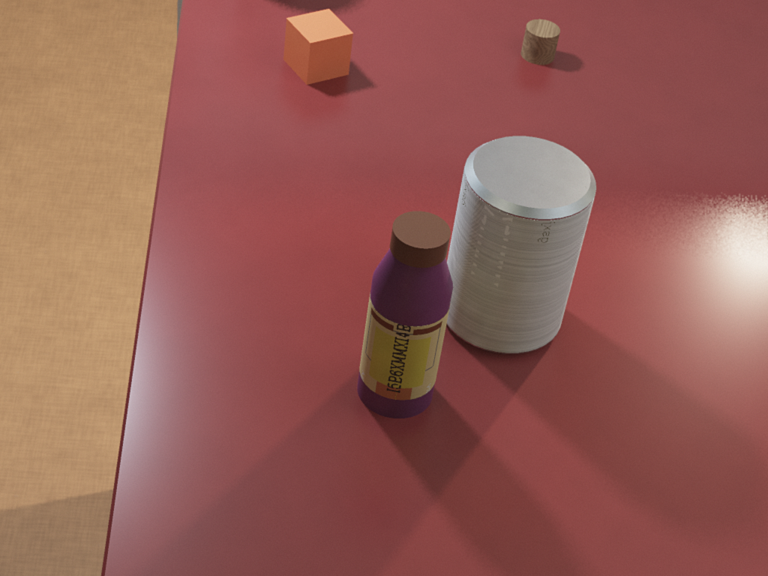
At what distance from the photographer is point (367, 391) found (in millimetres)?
795

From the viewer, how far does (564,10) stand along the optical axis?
1.15 metres

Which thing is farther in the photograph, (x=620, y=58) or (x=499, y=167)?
(x=620, y=58)

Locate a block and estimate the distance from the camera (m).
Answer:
(317, 46), 1.015 m

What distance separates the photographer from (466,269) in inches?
32.11

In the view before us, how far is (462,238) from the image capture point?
810 mm

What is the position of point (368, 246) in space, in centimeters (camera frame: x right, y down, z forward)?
(-1.0, -2.6, 90.6)

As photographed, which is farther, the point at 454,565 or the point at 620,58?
the point at 620,58

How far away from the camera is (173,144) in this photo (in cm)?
96.2

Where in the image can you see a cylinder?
(540, 42)

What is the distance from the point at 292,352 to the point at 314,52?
10.98 inches

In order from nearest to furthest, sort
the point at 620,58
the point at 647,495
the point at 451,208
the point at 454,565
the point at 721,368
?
the point at 454,565, the point at 647,495, the point at 721,368, the point at 451,208, the point at 620,58

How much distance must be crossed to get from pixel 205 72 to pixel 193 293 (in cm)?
23.6

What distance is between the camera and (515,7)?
1147 millimetres

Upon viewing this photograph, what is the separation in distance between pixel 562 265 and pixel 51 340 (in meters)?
1.11

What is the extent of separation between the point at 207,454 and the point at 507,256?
195mm

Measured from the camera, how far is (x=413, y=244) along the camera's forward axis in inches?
28.57

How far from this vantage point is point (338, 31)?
3.364 ft

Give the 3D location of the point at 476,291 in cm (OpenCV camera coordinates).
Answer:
(5.3, 0.2, 81.8)
